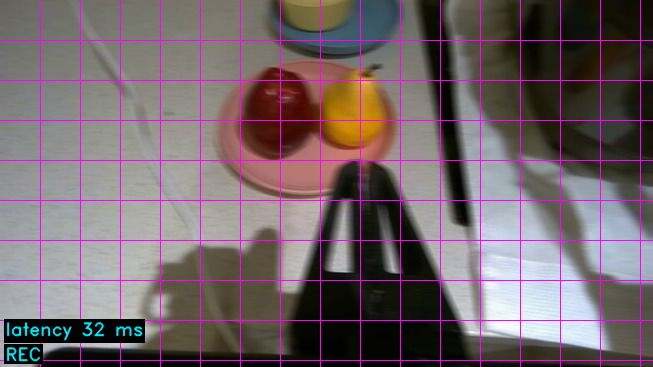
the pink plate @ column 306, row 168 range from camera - 36.3 cm
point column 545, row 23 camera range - 32.9 cm
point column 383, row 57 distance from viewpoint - 46.6 cm
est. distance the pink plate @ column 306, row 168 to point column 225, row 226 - 10.4 cm
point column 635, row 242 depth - 32.0 cm
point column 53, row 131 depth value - 39.3 cm
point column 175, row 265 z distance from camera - 31.0 cm
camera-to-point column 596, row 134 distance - 31.4 cm
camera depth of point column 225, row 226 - 33.0 cm
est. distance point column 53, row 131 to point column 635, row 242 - 64.3 cm
